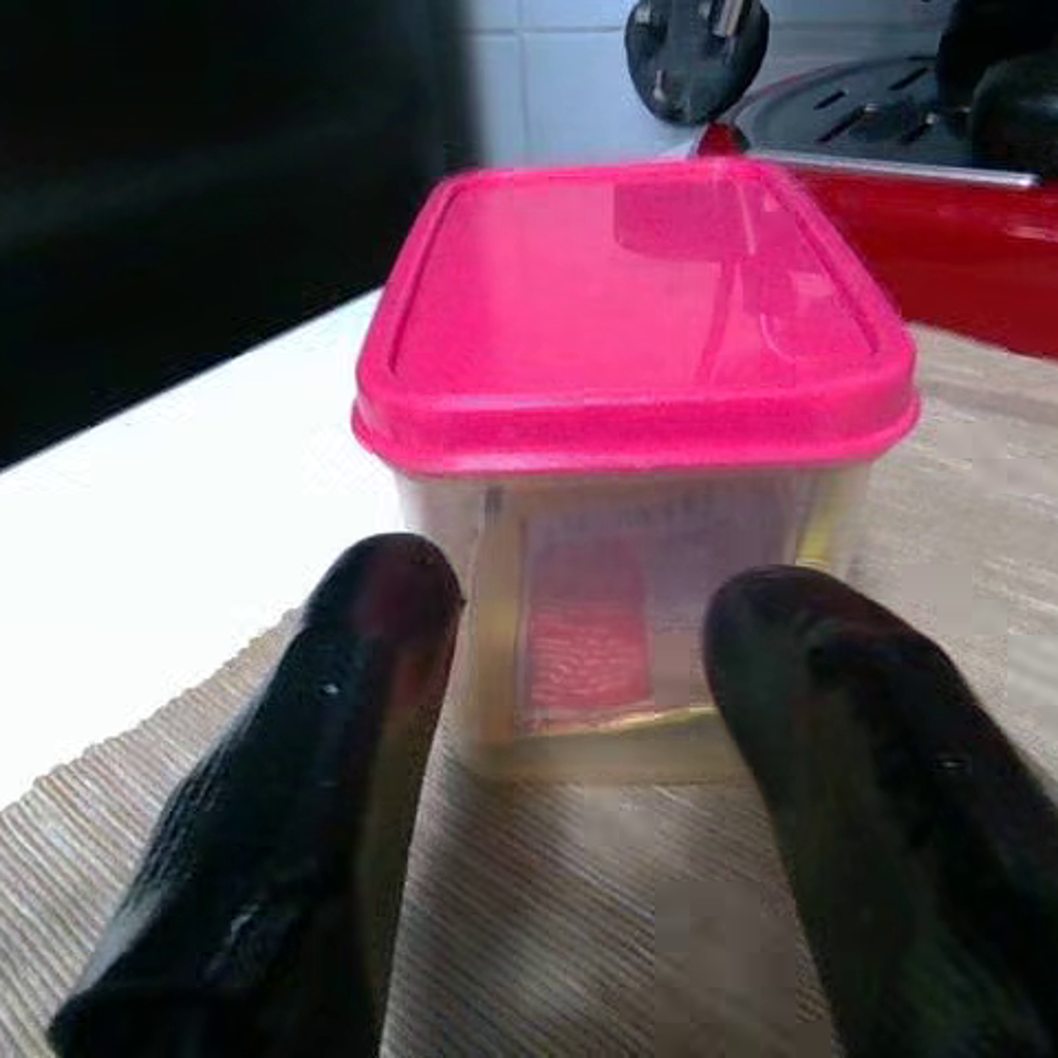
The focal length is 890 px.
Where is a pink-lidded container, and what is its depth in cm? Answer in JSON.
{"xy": [580, 318], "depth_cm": 13.2}
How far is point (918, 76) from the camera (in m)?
0.331
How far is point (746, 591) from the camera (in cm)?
10.4
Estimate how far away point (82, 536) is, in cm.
20.7
